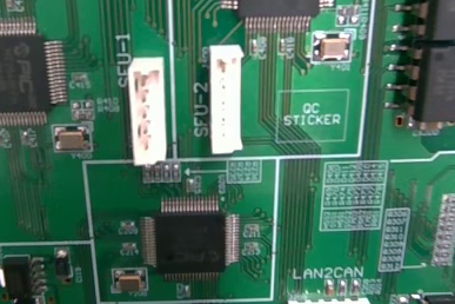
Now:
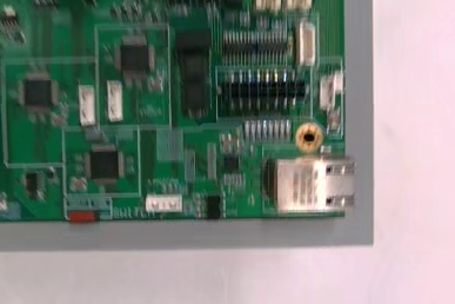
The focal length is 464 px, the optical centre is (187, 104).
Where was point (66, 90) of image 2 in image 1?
[87, 66]
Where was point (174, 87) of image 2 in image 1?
[381, 57]
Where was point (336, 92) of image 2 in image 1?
out of view
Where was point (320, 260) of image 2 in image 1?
hidden
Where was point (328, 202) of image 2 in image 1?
out of view
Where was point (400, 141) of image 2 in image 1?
out of view
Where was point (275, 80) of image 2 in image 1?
out of view
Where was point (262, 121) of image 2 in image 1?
out of view
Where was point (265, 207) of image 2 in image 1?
out of view
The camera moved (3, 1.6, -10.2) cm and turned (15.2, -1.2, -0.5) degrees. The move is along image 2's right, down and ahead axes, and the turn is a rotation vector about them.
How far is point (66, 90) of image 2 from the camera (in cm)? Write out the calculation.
Same point in image 1: (87, 66)
Lens distortion: small
Without the rotation = (87, 66) rotated by (-15.2, 1.2, 0.5) degrees = (96, 189)
Disparity in y = 189 - 90 = 99 px
Pixels from centre = 189 - 104 = 85 px
Depth = (focal length * move down - pixels from centre * move ahead) / disparity = (464 * 1.6 - 85 * (-10.2)) / 99 = (742.4 - (-867)) / 99 = 1609.4 / 99 = 16.3 cm
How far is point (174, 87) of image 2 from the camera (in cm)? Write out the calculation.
Same point in image 1: (381, 57)
Lens distortion: small
Without the rotation = (381, 57) rotated by (-15.2, 1.2, 0.5) degrees = (394, 183)
Disparity in x = 394 - 174 = 220 px
Pixels from centre = 394 - 187 = 207 px
Depth = (focal length * move right - pixels from centre * move ahead) / disparity = (464 * 3 - 207 * (-10.2)) / 220 = (1392 - (-2111.4)) / 220 = 3503.4 / 220 = 15.9 cm
